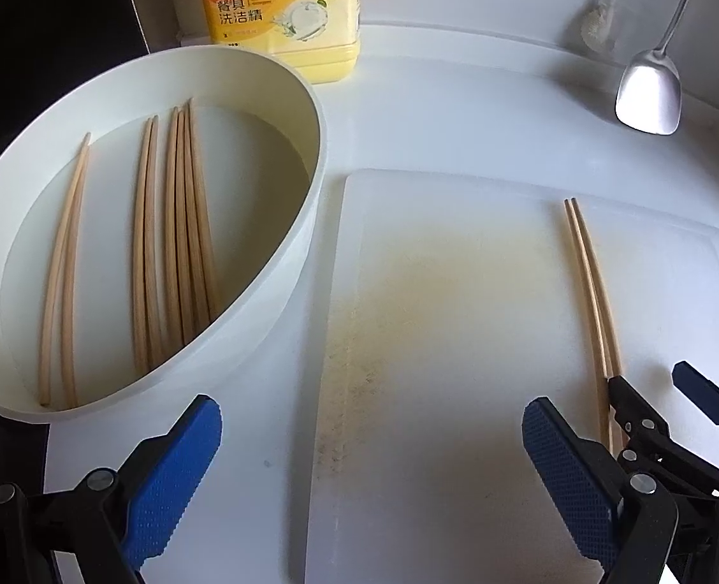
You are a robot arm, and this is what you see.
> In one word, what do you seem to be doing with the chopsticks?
Sorting
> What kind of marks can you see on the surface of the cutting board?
Yellowish-brown stains
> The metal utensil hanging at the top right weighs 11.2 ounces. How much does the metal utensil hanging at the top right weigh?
11.2 ounces
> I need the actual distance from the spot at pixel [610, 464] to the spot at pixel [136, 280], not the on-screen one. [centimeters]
24.3 centimeters
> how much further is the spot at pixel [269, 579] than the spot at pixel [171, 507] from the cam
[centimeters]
8.6 centimeters
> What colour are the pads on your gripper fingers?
Blue
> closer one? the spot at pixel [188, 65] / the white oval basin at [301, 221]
The white oval basin at [301, 221]
